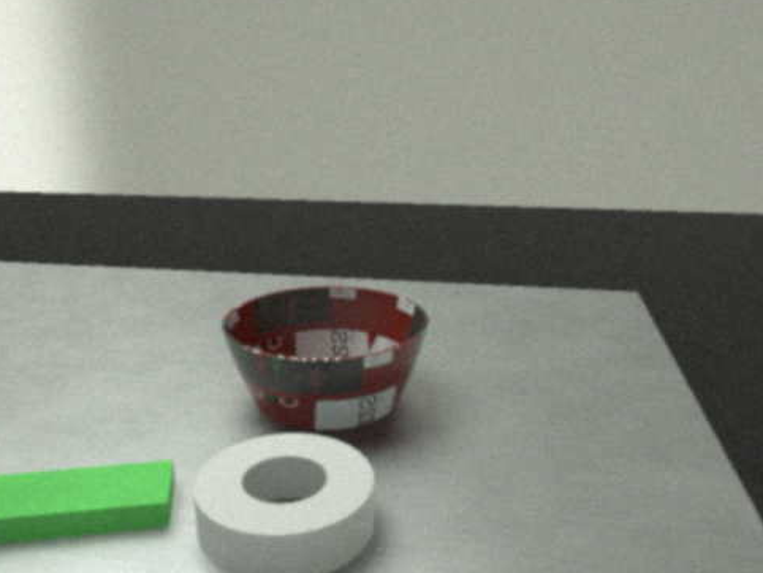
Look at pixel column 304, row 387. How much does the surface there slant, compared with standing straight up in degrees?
18°.
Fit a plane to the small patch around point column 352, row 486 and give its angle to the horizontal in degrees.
0°.
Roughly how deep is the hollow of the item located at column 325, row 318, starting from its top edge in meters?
0.039 m.
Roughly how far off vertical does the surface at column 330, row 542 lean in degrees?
0°.
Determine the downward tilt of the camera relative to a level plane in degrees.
18°.
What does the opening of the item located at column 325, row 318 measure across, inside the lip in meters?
0.099 m.
